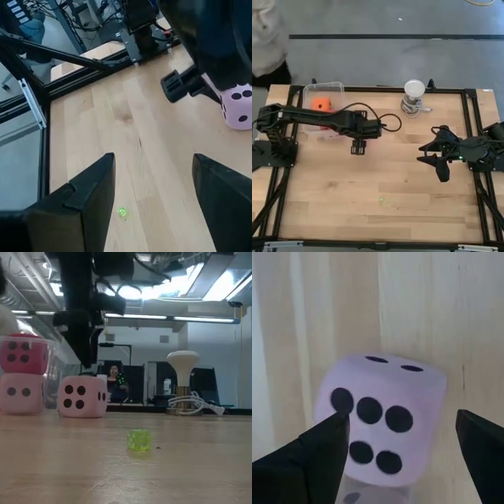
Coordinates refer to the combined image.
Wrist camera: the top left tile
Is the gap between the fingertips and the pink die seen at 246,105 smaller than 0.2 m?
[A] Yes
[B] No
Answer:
B
